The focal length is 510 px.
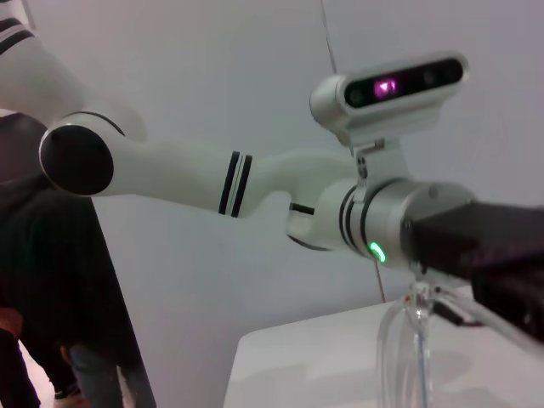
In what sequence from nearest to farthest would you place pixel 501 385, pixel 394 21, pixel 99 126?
1. pixel 99 126
2. pixel 501 385
3. pixel 394 21

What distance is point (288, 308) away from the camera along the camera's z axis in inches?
29.87

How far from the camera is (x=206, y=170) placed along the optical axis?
441 millimetres

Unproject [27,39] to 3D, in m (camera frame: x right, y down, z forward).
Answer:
(-0.195, -0.129, 0.405)

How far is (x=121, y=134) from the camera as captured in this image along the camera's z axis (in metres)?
0.429

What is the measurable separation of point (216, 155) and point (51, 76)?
144 millimetres

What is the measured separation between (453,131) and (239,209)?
0.385 metres

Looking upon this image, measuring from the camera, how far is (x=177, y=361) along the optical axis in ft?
2.549

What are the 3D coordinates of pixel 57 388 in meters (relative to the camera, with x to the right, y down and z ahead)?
(-0.783, 0.650, 1.847)

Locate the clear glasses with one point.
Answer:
[406,340]

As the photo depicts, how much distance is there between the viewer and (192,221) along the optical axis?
732mm

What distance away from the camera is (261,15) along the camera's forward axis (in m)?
0.670

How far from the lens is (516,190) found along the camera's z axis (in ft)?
2.376

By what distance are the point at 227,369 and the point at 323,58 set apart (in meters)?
0.472

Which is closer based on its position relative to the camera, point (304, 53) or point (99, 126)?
point (99, 126)

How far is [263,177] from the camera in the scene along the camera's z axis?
453 mm

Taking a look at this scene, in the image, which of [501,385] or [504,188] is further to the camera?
[504,188]

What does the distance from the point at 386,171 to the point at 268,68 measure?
0.373 metres
